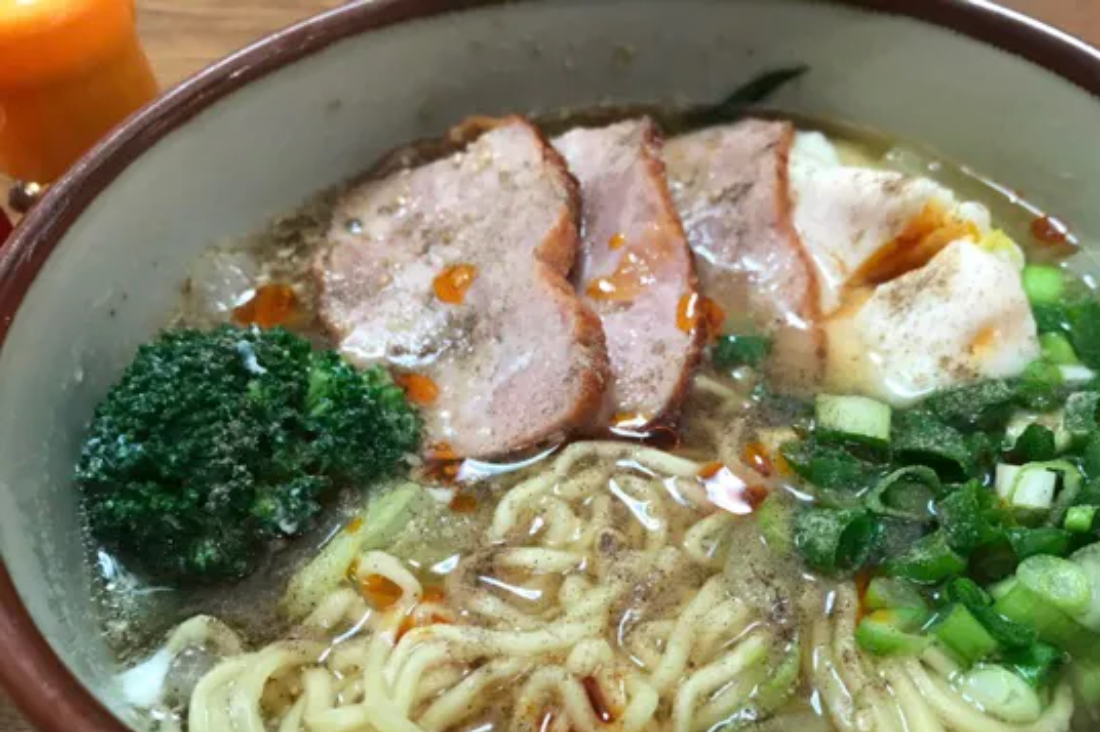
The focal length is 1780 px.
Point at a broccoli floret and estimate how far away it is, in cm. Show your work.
Pixel: (232, 445)
Opposite edges: (85, 499), (397, 388)
Size in the image = √((397 − 85)² + (499 − 388)²) = 331 px
True size ≈ 4.6 cm
Distance = focal length × true size / size in the image = 1780 × 4.6 / 331 = 24.7 cm
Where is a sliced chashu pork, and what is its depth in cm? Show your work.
Pixel: (468, 290)
Opposite edges: (423, 167), (526, 445)
Size in the image = √((526 − 423)² + (445 − 167)²) = 296 px
True size ≈ 4.6 cm
Distance = focal length × true size / size in the image = 1780 × 4.6 / 296 = 27.7 cm
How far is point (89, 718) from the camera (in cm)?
19.4
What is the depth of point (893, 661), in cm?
23.6
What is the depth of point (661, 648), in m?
0.240
